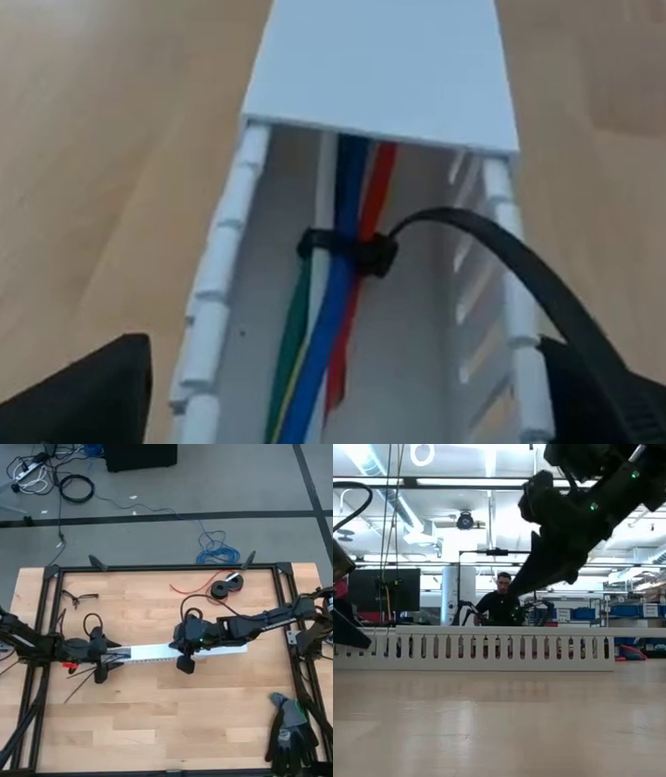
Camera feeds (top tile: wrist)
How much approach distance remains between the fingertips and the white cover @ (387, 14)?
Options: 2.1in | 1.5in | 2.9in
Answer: 2.1in
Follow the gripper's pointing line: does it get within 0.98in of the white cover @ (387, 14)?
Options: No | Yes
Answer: No
